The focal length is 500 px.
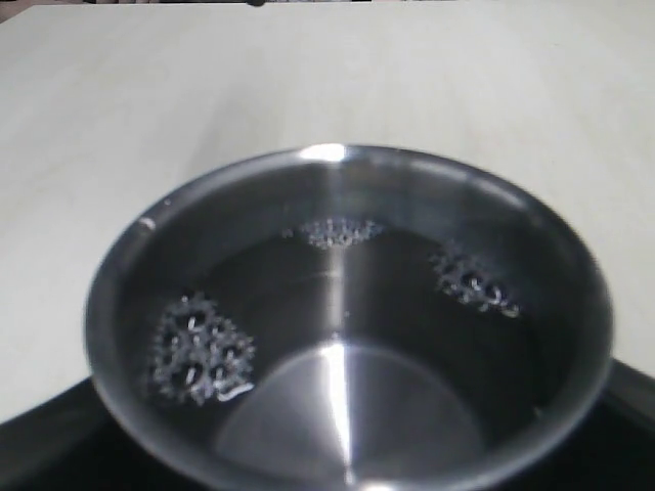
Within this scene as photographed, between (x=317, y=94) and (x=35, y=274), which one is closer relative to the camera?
(x=35, y=274)

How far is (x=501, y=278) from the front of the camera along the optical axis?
0.397ft

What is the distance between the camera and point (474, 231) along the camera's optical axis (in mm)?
125

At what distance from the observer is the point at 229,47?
39.9 cm

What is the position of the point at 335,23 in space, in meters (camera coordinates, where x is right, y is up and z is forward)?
(0.008, 0.177, 0.446)

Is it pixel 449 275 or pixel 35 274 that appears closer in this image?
pixel 449 275

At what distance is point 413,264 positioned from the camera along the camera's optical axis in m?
0.137

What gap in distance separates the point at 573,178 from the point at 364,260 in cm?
15.2

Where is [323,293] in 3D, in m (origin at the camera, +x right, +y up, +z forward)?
(-0.001, -0.020, 0.144)

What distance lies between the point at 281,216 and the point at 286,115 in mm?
179

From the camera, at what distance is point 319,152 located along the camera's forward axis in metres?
0.135

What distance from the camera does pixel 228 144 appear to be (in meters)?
0.275

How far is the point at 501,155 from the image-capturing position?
262mm

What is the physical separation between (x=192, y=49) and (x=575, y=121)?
10.98 inches

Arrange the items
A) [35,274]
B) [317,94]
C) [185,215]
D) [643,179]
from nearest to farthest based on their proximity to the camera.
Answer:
[185,215]
[35,274]
[643,179]
[317,94]

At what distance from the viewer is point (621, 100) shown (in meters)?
0.312

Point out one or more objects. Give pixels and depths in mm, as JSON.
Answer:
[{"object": "cup", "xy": [348, 205], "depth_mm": 139}]

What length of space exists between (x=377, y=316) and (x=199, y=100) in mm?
229
